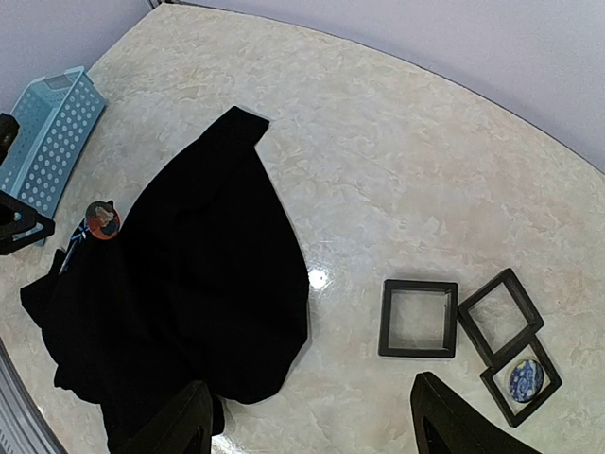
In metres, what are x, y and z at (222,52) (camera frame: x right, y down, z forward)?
(-0.131, -0.278, 0.449)

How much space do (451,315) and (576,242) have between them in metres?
0.19

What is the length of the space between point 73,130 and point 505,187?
60.2cm

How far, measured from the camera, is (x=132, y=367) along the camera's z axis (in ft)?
0.74

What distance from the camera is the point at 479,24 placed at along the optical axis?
0.28 meters

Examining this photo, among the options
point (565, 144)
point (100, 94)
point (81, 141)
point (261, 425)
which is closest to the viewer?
point (261, 425)

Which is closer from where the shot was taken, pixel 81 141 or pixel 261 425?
pixel 261 425

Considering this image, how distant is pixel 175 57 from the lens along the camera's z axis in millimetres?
469

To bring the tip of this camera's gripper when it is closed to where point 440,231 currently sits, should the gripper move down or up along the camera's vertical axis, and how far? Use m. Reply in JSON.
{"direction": "up", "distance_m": 0.049}

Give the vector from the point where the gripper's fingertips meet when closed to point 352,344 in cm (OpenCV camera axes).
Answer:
(4.2, 5.5, 18.9)

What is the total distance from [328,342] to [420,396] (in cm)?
20.9

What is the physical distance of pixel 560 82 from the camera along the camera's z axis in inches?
10.56

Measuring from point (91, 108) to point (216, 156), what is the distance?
0.28 meters

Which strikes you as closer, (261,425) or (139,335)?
(139,335)

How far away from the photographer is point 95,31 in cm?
51.8

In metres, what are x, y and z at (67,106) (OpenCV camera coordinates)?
(-0.361, -0.184, 0.373)

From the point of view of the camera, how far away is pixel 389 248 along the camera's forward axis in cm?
30.8

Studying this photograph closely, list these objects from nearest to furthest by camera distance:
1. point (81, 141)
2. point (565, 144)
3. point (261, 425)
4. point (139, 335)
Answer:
point (139, 335) → point (261, 425) → point (565, 144) → point (81, 141)

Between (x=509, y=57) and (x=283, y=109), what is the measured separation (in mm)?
292

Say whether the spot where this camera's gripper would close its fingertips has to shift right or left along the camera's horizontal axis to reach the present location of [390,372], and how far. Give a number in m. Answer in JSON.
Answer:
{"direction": "right", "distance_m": 0.077}

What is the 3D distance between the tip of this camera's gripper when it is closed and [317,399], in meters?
0.20

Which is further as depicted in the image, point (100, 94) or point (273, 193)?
point (100, 94)

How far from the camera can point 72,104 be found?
381 millimetres

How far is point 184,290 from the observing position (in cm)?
28.4

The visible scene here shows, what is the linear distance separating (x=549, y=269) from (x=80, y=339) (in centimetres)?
46.9

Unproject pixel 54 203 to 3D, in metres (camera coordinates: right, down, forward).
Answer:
(-0.387, -0.037, 0.392)

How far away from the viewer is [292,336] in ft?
0.88
